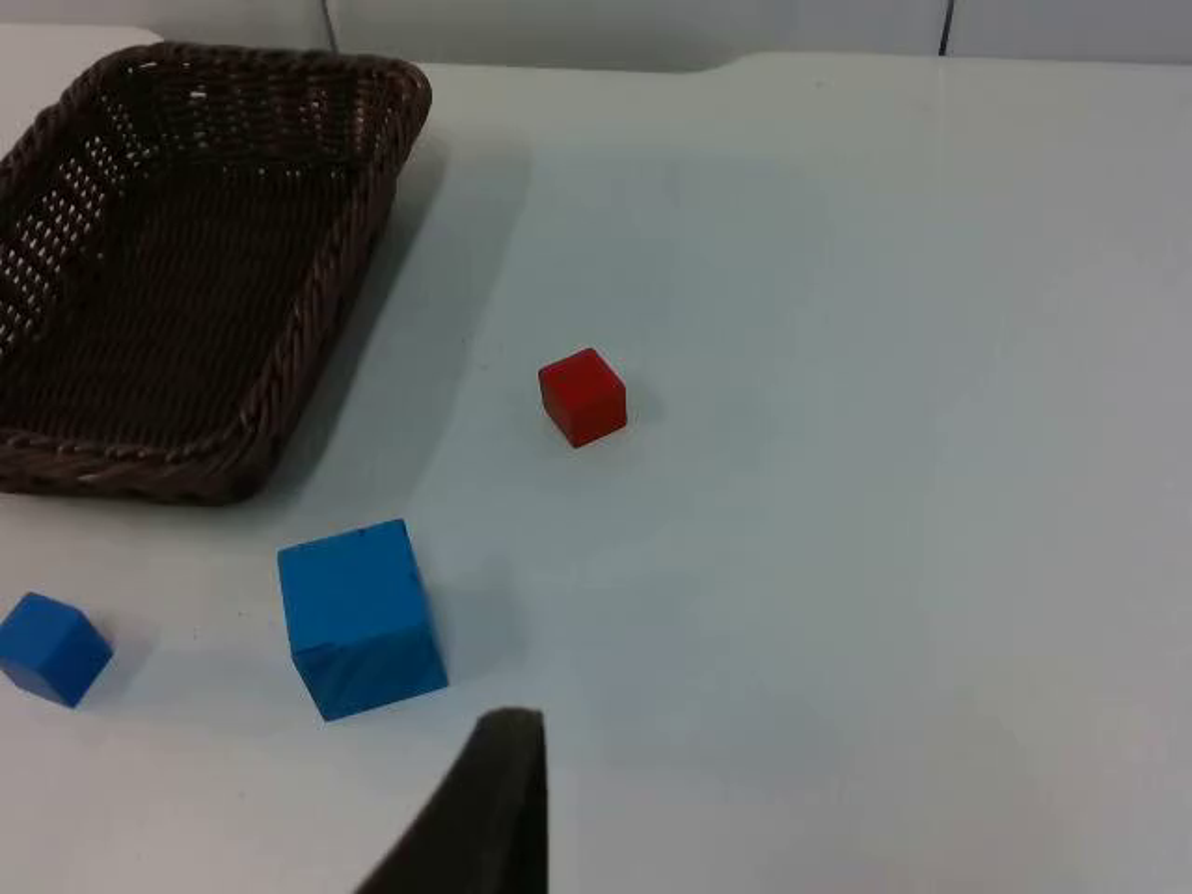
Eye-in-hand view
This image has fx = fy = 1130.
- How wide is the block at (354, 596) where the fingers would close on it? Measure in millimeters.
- 49 millimeters.
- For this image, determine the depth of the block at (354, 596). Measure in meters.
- 0.411 meters.
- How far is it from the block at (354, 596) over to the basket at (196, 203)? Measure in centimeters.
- 33.5 centimeters.
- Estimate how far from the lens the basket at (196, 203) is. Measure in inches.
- 25.3 inches.
